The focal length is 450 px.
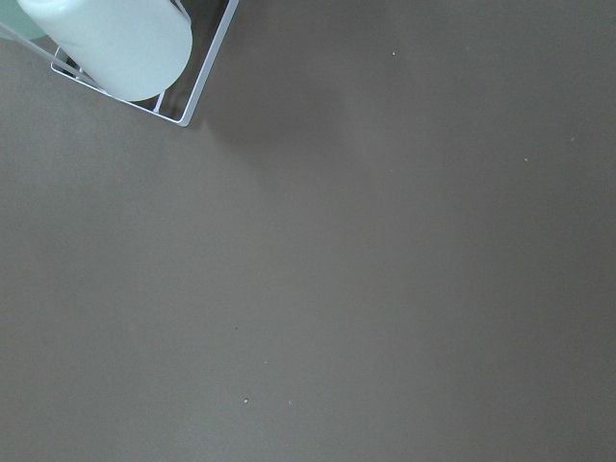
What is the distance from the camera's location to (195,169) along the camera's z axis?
0.388m

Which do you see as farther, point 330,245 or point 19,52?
point 19,52

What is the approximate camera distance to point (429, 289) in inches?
14.49

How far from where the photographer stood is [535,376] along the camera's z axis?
359 millimetres

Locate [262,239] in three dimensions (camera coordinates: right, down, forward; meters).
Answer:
(-0.039, 0.005, 0.382)

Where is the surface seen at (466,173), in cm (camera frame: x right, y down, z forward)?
(12.8, -4.9, 36.5)

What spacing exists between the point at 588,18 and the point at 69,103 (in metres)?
0.443

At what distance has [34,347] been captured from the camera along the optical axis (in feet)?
1.326

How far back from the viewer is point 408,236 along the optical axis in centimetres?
37.0

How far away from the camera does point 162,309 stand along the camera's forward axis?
0.392 meters

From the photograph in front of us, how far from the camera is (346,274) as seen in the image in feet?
1.230

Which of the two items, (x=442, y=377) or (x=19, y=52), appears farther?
(x=19, y=52)

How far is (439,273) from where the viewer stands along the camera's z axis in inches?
14.45

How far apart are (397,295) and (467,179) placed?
0.110m

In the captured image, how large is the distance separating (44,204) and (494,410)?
42.6cm

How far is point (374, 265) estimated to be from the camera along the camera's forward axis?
0.372 meters

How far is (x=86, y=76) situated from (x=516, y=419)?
0.453 m

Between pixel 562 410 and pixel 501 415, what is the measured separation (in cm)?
4.7

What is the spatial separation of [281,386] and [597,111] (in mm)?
340

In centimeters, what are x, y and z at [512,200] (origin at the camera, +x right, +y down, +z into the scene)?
(16.4, -2.7, 36.1)
